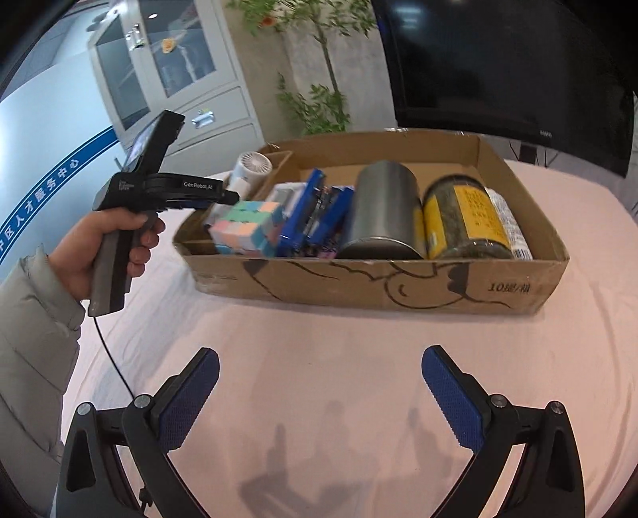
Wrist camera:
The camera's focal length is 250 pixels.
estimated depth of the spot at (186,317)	29 centimeters
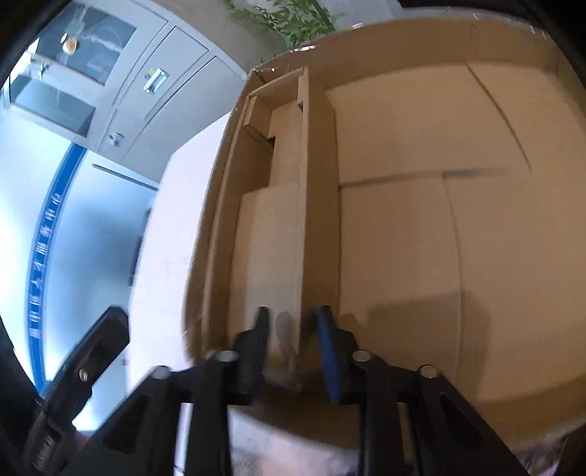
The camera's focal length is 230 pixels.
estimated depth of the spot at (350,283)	16 centimeters
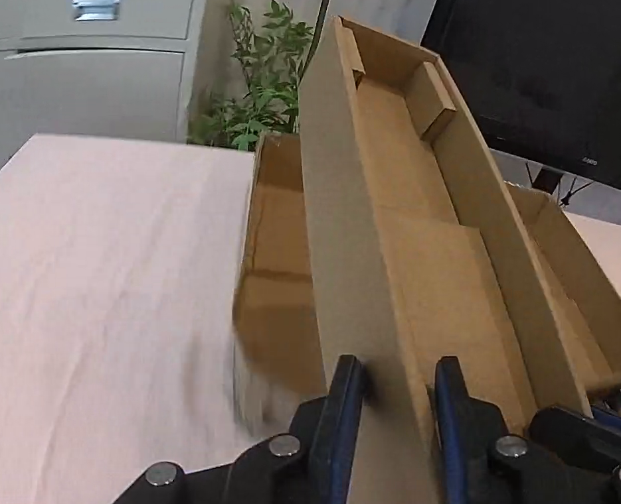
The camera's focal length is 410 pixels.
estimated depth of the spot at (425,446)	9 centimeters
